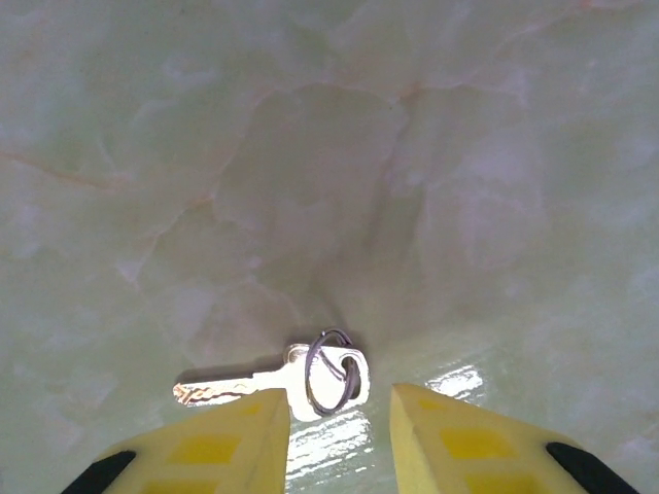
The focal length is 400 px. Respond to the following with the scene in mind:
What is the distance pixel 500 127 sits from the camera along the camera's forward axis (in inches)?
3.81

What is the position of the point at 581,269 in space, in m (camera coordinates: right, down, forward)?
(0.066, 0.006, 0.105)

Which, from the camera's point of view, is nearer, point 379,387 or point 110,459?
point 110,459

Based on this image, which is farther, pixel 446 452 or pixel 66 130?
pixel 66 130

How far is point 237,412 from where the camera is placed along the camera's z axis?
0.255ft

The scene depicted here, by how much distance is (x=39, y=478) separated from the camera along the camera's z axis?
0.115m

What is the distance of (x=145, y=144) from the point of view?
3.77 inches

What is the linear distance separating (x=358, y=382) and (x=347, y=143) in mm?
64

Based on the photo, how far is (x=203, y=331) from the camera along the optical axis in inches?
4.19

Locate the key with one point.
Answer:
(270, 384)

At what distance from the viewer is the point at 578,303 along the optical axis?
10.7cm

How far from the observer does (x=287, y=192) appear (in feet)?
0.325

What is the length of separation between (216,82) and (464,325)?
88mm

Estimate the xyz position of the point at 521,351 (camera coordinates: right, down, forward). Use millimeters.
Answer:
(52, 29, 110)

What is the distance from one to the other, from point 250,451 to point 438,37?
94 mm

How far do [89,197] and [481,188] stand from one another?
9.7 centimetres

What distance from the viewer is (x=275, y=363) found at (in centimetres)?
10.9

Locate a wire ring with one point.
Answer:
(332, 372)
